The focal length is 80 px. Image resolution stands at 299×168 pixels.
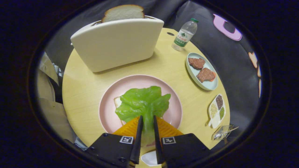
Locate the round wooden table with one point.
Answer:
(79, 86)

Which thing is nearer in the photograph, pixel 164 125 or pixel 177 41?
pixel 164 125

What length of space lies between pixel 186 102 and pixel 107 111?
219 millimetres

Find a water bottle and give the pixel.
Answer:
(185, 34)

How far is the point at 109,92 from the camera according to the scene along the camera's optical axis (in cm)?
15.2

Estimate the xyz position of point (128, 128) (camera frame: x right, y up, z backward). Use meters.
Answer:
(-0.033, -0.068, -0.090)

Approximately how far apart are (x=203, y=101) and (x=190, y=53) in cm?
23.4

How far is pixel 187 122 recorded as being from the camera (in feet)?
0.633

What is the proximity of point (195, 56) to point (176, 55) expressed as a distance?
0.352 feet

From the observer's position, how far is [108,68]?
7.36 inches

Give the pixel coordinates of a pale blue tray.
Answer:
[194,71]

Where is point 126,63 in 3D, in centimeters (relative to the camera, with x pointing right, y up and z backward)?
(-7.2, 7.8, -20.6)

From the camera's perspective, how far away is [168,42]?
0.324 m

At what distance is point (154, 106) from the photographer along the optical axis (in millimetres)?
132

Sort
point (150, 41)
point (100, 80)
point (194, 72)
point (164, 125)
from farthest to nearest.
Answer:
point (194, 72) > point (100, 80) > point (150, 41) > point (164, 125)

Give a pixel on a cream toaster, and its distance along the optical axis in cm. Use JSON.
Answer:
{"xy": [116, 44], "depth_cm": 12.3}

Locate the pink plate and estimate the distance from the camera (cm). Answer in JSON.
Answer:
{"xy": [107, 116], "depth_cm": 14.1}

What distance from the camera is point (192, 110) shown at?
0.689 ft

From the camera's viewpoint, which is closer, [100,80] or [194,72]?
[100,80]

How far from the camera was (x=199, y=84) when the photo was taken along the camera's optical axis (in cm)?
22.9

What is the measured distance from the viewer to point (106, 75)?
19.5 cm

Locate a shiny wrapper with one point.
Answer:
[223, 132]

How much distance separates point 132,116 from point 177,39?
1.151ft
